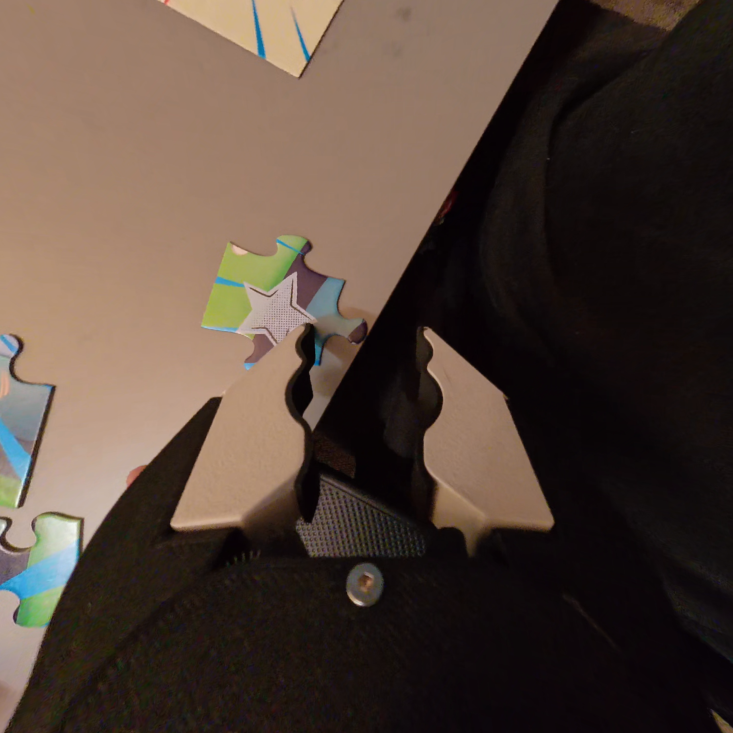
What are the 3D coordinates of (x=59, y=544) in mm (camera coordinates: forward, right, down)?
(149, -140, 81)

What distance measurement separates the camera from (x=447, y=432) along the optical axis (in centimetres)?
8.3

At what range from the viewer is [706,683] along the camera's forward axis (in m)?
0.15

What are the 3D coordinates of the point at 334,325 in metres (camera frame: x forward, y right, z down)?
(0.155, -0.015, -0.020)

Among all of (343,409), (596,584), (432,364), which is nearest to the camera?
(596,584)

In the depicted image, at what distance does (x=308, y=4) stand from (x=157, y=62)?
7.8 centimetres

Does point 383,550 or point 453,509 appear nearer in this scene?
point 453,509

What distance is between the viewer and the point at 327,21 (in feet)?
0.51

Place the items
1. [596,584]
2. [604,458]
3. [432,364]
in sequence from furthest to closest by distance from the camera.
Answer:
[604,458] > [432,364] > [596,584]

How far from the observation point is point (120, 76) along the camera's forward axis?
0.15 metres

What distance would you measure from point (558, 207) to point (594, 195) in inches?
0.56

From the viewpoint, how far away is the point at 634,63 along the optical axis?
6.33 inches

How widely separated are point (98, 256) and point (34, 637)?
17.6 centimetres

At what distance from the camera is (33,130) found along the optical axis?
15.2 cm

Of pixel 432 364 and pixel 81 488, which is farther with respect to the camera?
pixel 81 488

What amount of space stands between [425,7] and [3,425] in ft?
0.93

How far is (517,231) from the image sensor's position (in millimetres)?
159

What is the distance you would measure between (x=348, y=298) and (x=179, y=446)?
0.10 m

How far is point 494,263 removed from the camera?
166 millimetres

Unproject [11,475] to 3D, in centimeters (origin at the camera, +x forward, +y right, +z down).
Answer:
(14.9, -16.1, 5.0)

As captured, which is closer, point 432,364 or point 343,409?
point 432,364

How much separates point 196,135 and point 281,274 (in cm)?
7.8

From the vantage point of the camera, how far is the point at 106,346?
152mm
